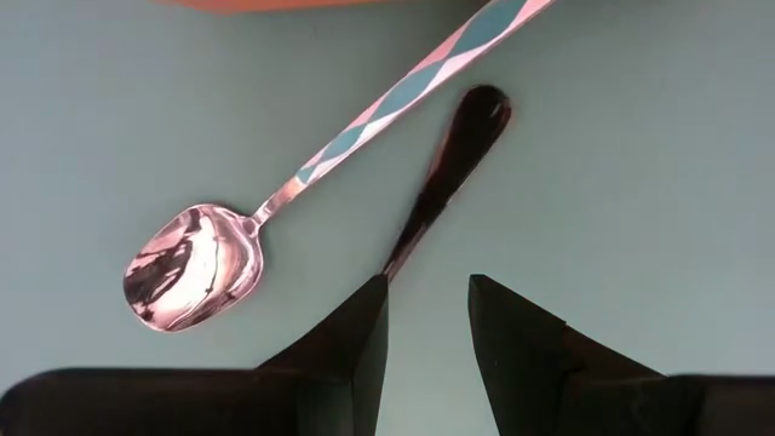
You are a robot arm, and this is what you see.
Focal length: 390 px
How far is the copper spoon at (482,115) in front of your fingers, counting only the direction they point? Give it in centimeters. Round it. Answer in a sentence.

The forward distance from the fingertips along the tool axis to the copper spoon at (482,115) is 4 cm.

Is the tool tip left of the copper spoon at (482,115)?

yes

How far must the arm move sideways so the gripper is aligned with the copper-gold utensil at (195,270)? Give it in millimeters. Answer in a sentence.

Measured left/right from the fingertips, the copper-gold utensil at (195,270) sits 83 mm to the left.

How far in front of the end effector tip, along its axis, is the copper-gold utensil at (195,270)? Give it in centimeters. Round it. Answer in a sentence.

Looking down the gripper's axis, the fingertips are behind the copper-gold utensil at (195,270) by 3 cm.

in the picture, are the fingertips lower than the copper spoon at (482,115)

Yes.

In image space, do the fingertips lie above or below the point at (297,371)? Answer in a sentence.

The fingertips appear above the point at (297,371) in the image.

